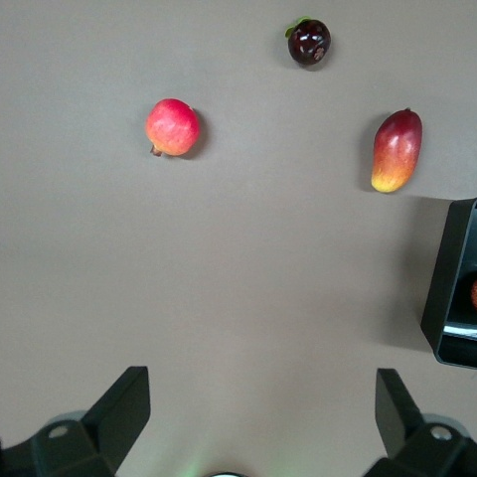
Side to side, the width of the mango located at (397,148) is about 6.3 cm.
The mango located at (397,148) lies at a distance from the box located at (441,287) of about 21.9 cm.
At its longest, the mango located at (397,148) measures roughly 11.6 cm.
